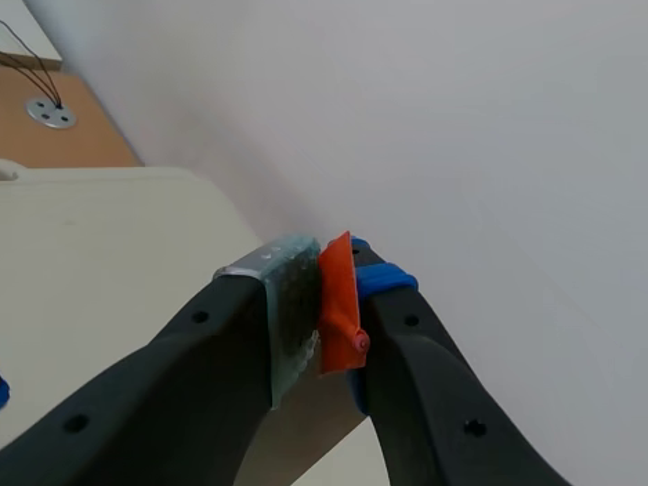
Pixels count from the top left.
the spot at column 83, row 366 distance to camera: 0.42 m.
depth at the spot at column 507, row 152: 0.57 m.
the spot at column 463, row 294 observed depth: 0.63 m.
further back: the spot at column 129, row 286 or the spot at column 491, row 370: The spot at column 491, row 370.
the spot at column 33, row 47 range from camera: 1.00 m.
